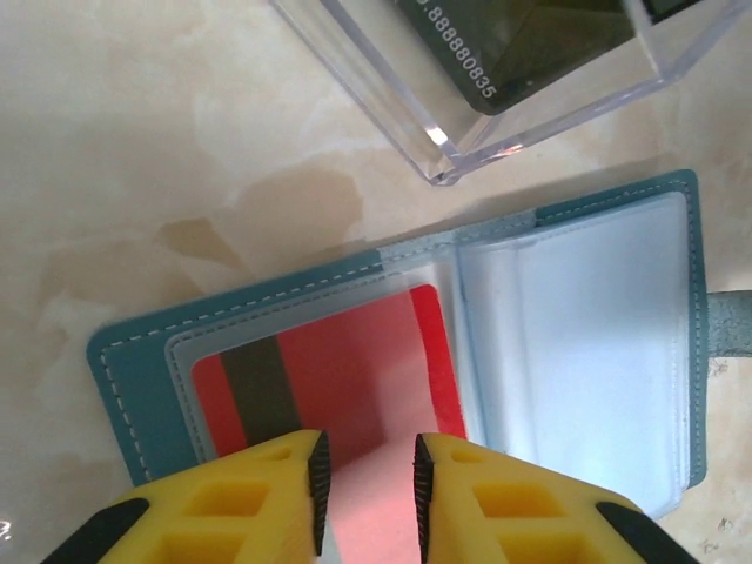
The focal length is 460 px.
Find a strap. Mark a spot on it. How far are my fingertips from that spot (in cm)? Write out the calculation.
Where the fingertips would meet: at (372, 454), depth ≈ 9.4 cm
Strap: at (729, 323), depth ≈ 14.3 cm
Ahead = object depth − fingertip depth = 14.3 − 9.4 = 4.9 cm
Right of the fingertips ≈ 11.2 cm
Down from the fingertips ≈ -2.2 cm
Straight-line distance = √(ahead² + right² + down²) = √(4.9² + 11.2² + (-2.2)²) = 12.4 cm
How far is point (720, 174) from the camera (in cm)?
14.9
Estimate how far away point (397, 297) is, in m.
0.104
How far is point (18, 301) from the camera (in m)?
0.076
